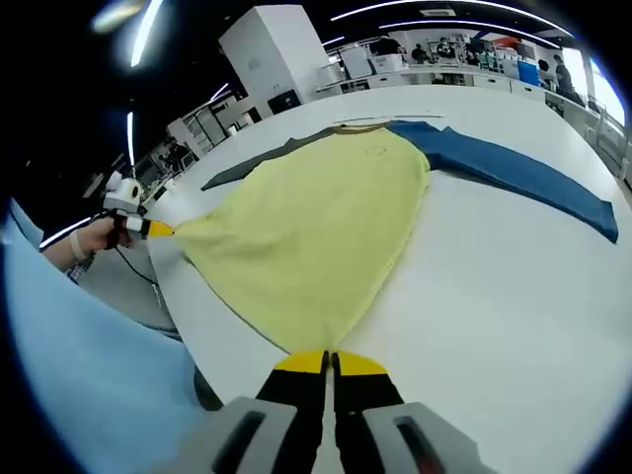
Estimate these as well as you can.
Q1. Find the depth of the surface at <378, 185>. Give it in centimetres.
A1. roughly 21.6 cm

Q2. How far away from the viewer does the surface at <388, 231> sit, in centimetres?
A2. roughly 17.0 cm

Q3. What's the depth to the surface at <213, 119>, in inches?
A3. roughly 179.3 in

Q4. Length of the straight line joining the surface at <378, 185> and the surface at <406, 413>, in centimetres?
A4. roughly 21.1 cm

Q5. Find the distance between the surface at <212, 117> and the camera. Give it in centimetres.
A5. roughly 448.2 cm

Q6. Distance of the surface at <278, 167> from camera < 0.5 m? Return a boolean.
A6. true

